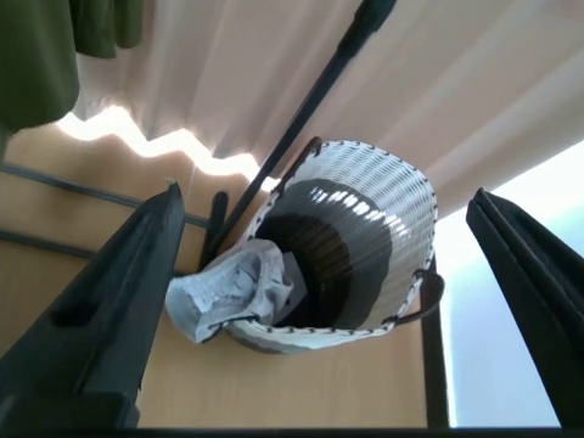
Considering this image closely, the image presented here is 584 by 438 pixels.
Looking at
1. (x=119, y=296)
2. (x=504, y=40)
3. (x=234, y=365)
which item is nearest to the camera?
(x=119, y=296)

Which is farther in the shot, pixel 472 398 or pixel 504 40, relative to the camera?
pixel 472 398

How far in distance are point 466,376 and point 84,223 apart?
3.434ft

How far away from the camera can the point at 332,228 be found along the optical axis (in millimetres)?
1063

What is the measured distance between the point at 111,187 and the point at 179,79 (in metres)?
0.320

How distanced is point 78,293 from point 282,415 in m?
0.953

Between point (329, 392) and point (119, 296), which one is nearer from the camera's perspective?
point (119, 296)

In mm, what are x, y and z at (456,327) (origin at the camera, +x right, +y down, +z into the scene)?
(474, 313, 1113)

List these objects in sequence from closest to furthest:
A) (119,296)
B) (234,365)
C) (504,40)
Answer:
(119,296) < (504,40) < (234,365)

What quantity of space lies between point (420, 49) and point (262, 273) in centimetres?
53.1

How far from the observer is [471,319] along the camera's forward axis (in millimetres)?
1063

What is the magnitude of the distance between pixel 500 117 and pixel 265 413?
34.72 inches

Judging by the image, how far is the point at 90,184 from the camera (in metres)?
0.945

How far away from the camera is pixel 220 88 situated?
34.42 inches

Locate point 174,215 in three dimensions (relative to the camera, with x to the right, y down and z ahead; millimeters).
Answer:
(-55, -1, 187)

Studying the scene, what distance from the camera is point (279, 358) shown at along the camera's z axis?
101.4 cm

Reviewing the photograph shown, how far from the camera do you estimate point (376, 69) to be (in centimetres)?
78.9

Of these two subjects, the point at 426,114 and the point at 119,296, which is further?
the point at 426,114

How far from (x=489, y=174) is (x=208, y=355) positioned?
0.864m

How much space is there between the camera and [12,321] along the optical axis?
788 millimetres

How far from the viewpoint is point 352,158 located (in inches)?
32.59

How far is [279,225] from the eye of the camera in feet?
3.424

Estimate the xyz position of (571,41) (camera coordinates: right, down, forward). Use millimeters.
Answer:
(507, -322, 697)
